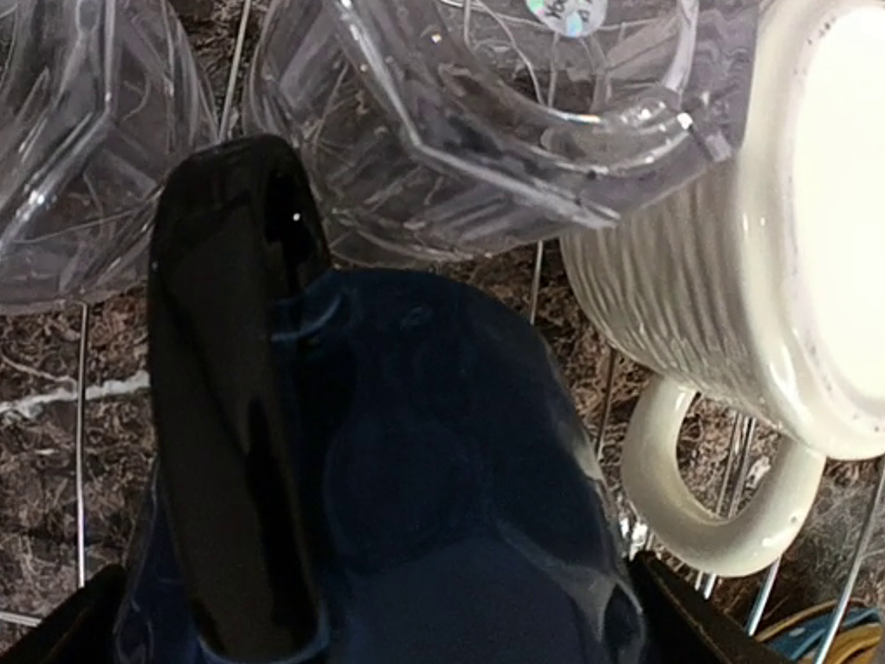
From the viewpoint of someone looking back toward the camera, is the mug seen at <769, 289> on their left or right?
Left.
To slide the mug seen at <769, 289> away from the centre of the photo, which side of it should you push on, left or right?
Left.
